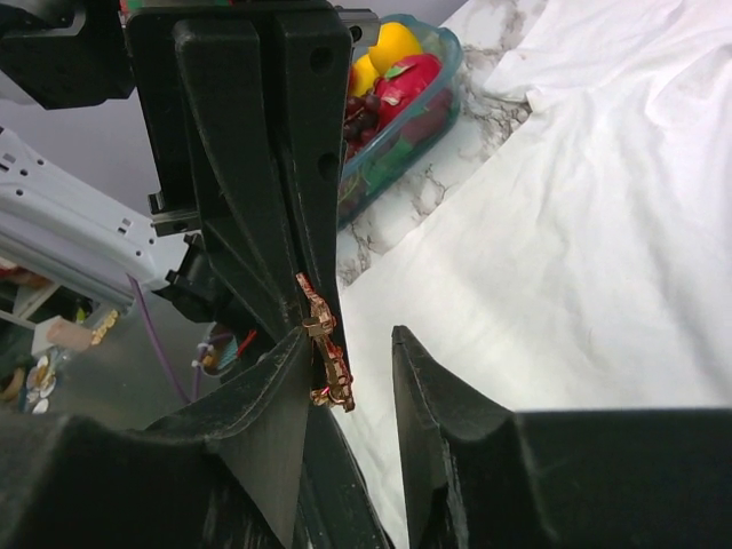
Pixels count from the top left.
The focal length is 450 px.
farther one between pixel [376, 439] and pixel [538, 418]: Pixel [376, 439].
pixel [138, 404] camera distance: 25.5 inches.
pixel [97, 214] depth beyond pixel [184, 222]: 9.5 inches.
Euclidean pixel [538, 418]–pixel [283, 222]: 4.9 inches.
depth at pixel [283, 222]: 5.8 inches.
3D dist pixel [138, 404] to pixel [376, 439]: 16.1 inches.
